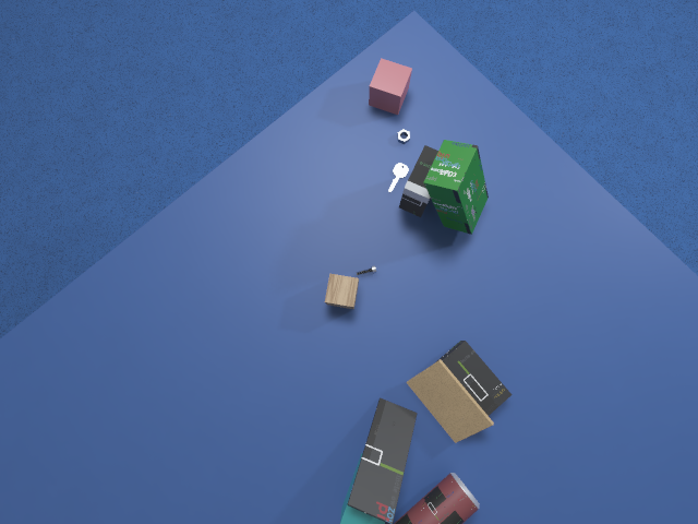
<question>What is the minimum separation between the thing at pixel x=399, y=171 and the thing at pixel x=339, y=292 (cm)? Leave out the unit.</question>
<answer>15</answer>
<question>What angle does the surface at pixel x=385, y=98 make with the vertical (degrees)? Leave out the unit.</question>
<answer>0</answer>
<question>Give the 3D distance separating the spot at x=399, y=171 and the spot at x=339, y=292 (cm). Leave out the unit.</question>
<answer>22</answer>
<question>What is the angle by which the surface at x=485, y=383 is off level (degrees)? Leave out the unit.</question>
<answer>0</answer>
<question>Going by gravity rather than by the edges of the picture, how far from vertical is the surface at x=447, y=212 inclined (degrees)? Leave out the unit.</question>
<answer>0</answer>
